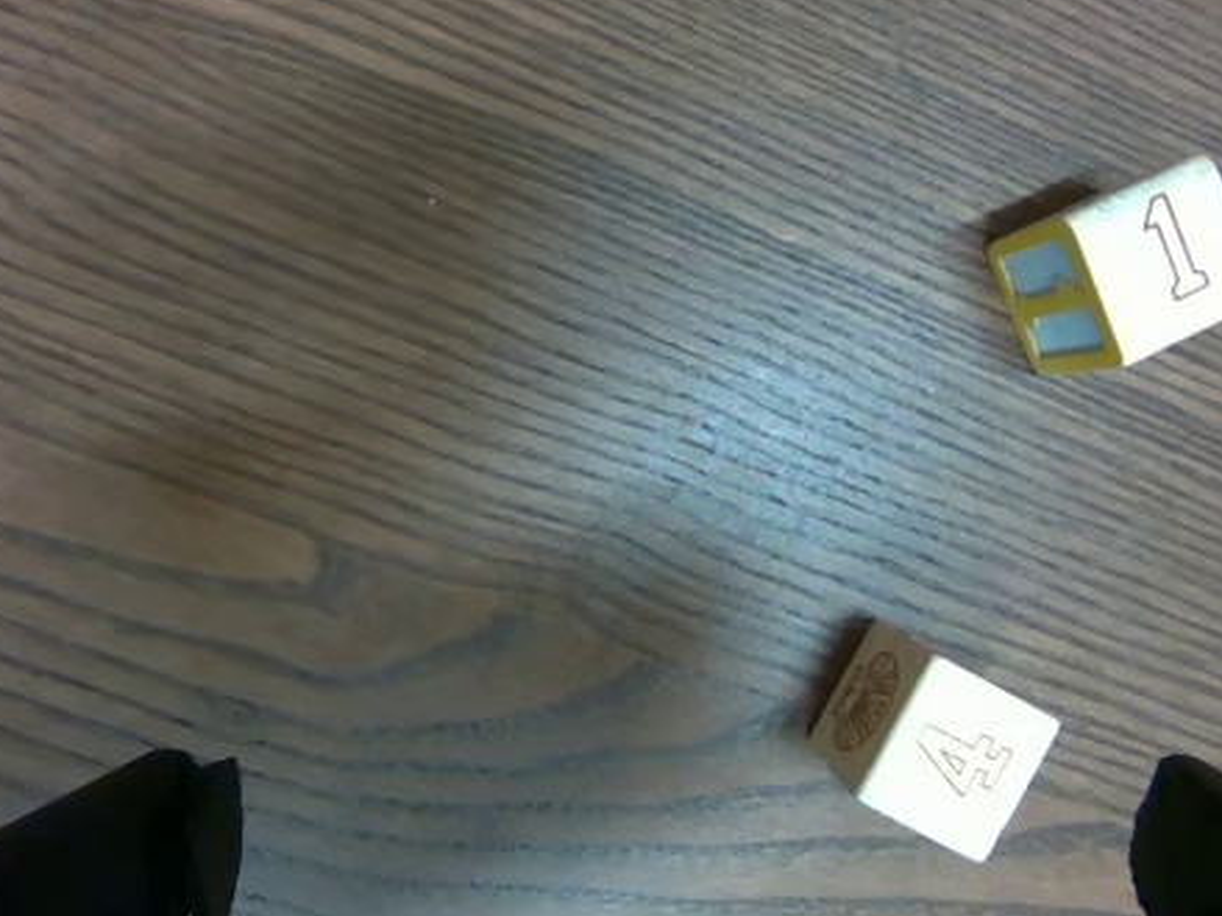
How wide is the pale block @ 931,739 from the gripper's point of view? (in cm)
3.8 cm
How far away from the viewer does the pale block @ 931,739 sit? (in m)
0.163 m
